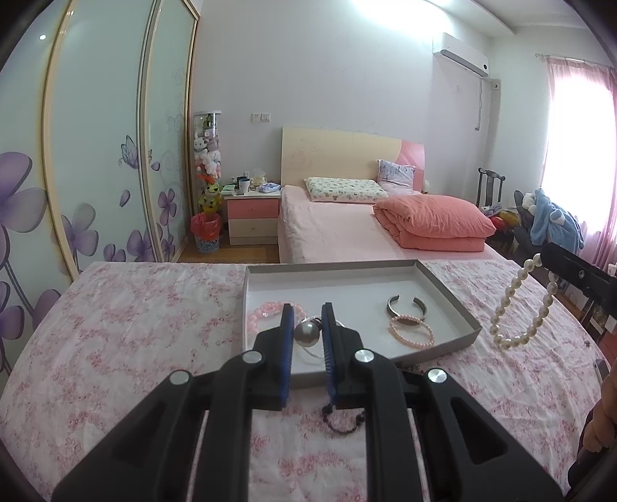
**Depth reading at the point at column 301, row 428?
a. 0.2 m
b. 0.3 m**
a

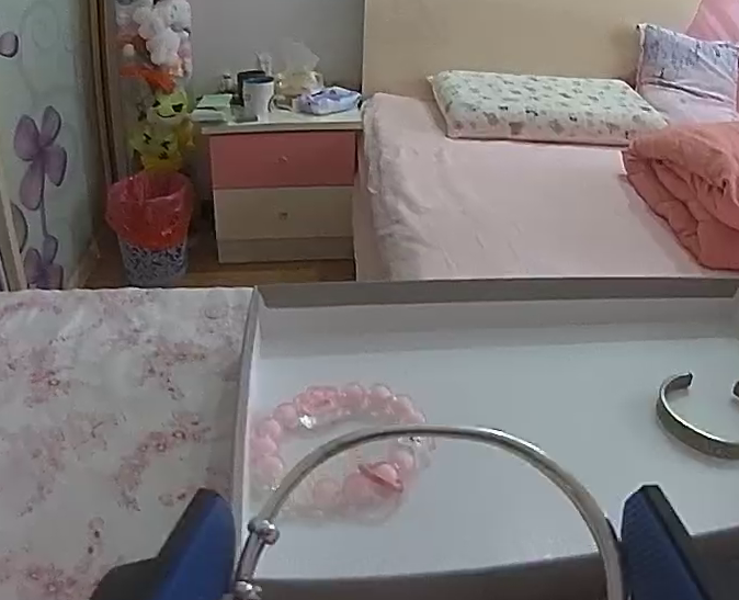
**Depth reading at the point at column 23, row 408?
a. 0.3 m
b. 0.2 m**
a

